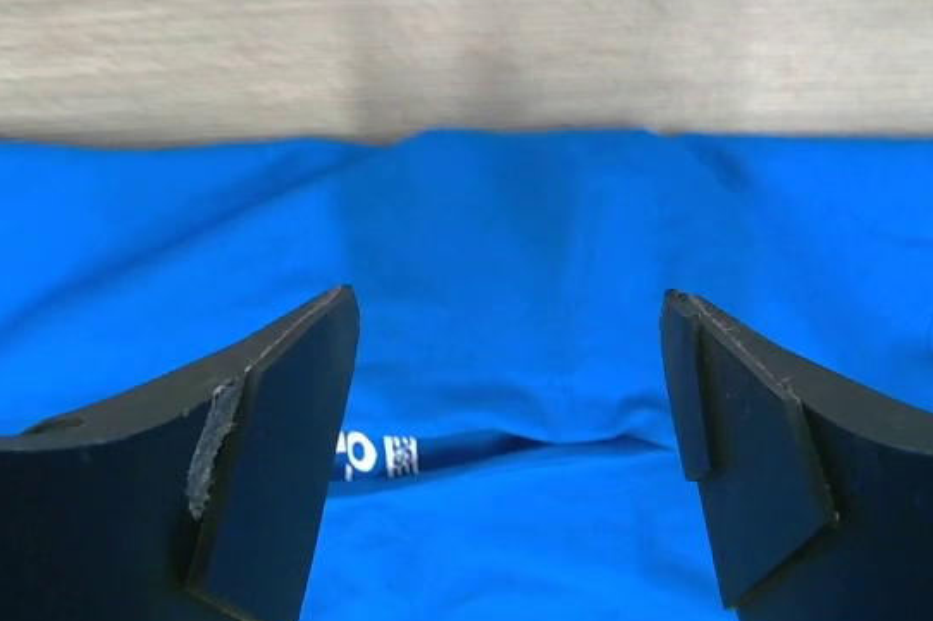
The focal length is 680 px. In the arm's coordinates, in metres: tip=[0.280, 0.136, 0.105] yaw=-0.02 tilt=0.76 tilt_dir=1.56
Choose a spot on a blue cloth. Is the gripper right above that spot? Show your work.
Blue cloth: at (510, 504)
Spot straight below the gripper: (515, 262)
Error right in the image ≈ -0.002 m
Error up in the image ≈ -0.093 m
Image right, in the arm's axes = (cos(yaw), sin(yaw)) = (cos(-0.02), sin(-0.02)) = (1.000, -0.020)
Image up, in the arm's axes = (-sin(yaw), cos(yaw)) = (0.020, 1.000)
Move = error right * image right + error up * image up = -0.002 * (1.000, -0.020) + (-0.093) * (0.020, 1.000) = (-0.004, -0.093) m
Target = tip + move = (0.280, 0.136) + (-0.004, -0.093) = (0.276, 0.043) m
Length of the move = sqrt((-0.004)^2 + (-0.093)^2) = 0.093 m
Lined up (within 0.02 m)? 0.093 >= 0.02, so no
